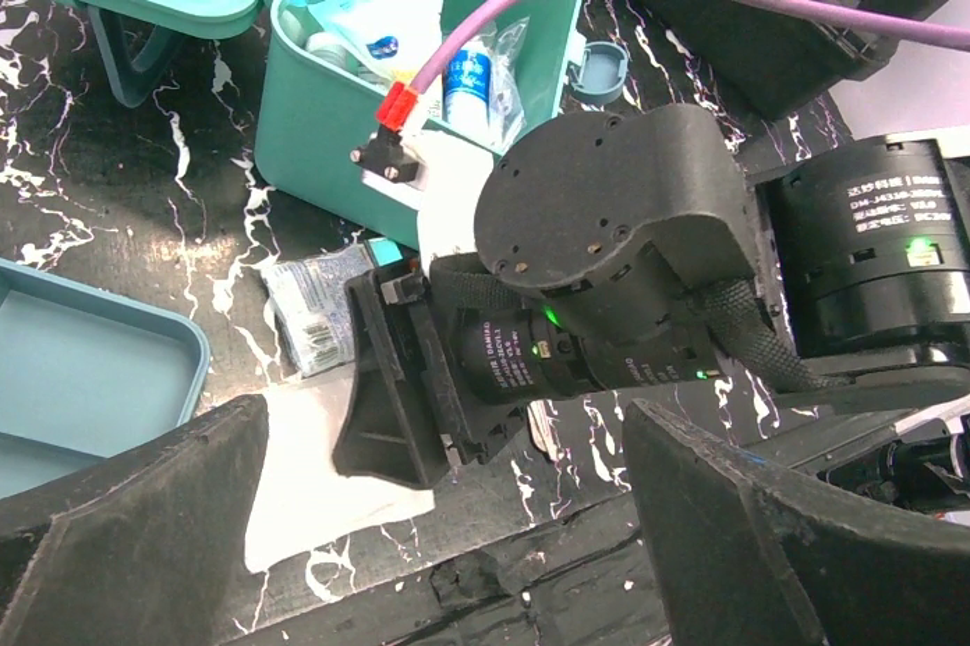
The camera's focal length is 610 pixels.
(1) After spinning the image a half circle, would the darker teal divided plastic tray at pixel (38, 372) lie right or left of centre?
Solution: right
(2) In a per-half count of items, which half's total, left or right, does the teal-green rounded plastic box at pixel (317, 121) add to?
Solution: left
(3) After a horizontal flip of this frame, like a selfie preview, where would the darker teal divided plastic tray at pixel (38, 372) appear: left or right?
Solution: right
